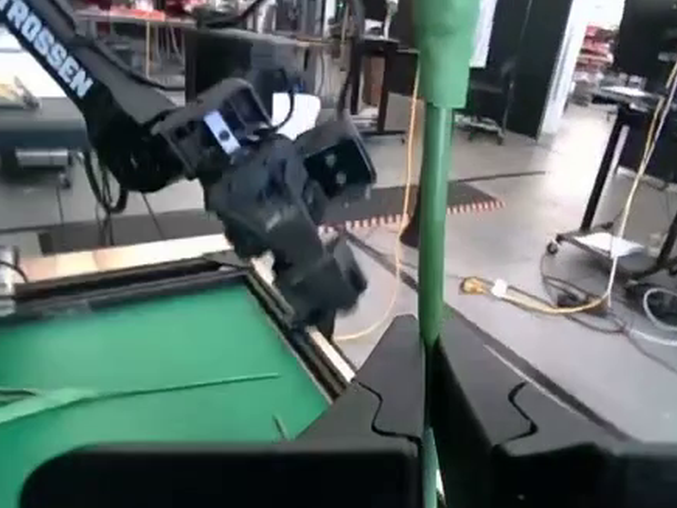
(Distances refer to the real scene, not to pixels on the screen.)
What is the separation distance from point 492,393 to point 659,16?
126.16 inches

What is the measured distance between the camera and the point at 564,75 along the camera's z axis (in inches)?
225.18

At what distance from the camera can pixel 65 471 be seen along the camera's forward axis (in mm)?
36

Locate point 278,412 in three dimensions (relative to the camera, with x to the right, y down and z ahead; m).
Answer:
(-0.060, 0.163, 0.524)

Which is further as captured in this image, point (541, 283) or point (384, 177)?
point (384, 177)

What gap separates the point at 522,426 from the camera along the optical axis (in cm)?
6.0

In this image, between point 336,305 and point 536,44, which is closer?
point 336,305

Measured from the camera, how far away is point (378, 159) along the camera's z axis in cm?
482.3

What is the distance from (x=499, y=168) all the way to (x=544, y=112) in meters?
1.496

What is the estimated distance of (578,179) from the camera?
4.865 m

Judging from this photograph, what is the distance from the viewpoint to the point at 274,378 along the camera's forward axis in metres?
0.570

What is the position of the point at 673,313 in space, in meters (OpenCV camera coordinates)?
(1.799, 0.318, 2.550)

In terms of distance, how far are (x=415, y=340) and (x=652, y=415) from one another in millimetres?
2246

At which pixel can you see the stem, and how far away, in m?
(437,34), 0.078 m

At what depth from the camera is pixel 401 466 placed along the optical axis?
0.034m

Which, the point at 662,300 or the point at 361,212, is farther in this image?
the point at 361,212

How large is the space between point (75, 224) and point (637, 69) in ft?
10.724

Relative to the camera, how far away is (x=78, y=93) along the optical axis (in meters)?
0.401
